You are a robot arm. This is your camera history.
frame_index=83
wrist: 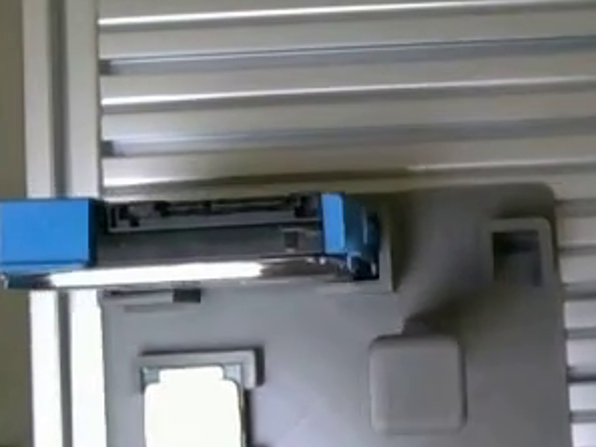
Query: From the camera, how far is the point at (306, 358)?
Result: Around 37.3 cm.
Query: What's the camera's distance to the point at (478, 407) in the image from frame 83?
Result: Around 35.9 cm.
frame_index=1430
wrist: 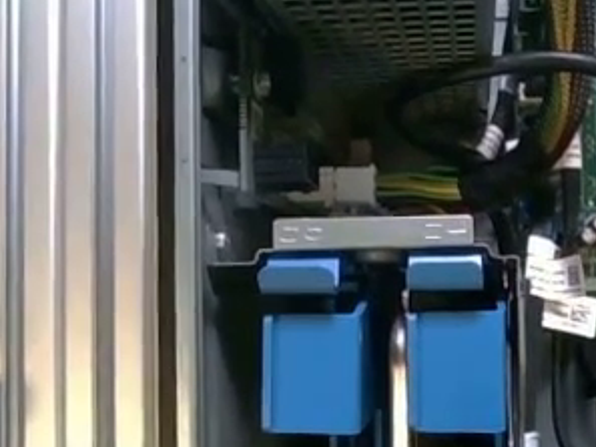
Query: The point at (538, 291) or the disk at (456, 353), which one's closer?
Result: The disk at (456, 353).
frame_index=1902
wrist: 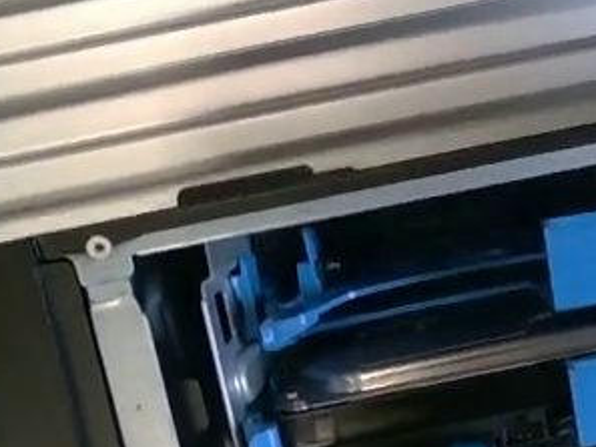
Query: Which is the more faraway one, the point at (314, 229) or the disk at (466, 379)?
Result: The point at (314, 229).
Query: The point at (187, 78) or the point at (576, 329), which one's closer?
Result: The point at (576, 329).
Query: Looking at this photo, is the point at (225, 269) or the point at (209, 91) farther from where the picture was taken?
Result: The point at (209, 91).
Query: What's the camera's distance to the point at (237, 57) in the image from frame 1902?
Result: Around 33.6 cm.
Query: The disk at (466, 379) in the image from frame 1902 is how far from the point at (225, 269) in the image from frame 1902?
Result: Around 6.3 cm.
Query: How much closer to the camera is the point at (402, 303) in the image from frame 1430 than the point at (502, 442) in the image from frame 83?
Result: 17.8 cm.
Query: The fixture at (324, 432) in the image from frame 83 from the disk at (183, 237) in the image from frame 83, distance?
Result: Around 17.1 cm.
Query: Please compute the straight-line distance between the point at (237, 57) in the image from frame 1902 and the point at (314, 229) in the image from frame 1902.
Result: Around 14.0 cm.
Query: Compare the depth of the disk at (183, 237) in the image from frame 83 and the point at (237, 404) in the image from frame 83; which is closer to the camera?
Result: The disk at (183, 237) in the image from frame 83.
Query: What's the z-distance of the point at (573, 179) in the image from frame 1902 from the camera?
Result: Around 18.4 cm.
